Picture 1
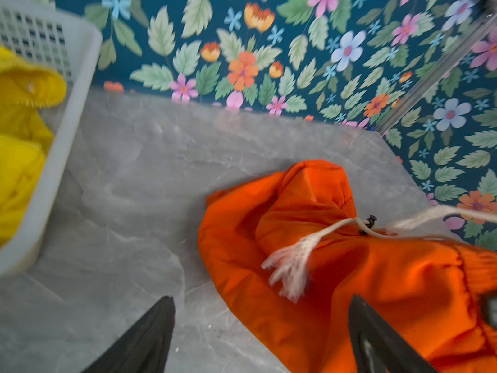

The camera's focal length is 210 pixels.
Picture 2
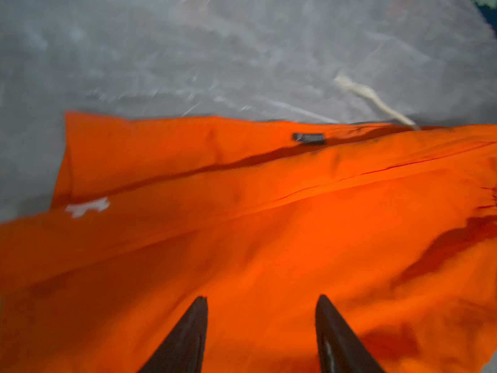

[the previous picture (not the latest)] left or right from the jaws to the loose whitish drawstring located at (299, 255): right
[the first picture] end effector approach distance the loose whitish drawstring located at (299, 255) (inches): 4.0
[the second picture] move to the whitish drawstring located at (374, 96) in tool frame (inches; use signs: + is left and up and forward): -6.1, 2.6, 9.6
